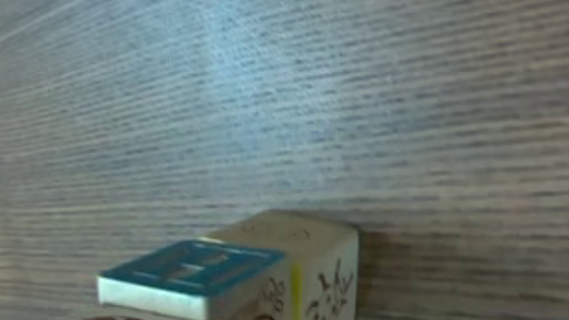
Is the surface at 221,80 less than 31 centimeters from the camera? yes
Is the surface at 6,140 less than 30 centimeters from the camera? yes
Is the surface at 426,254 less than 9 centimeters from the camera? no
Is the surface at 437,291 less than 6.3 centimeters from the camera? no
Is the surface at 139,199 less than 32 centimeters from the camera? yes
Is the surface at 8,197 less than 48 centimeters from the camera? yes
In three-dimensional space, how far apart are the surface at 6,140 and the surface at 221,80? 11.2 centimeters
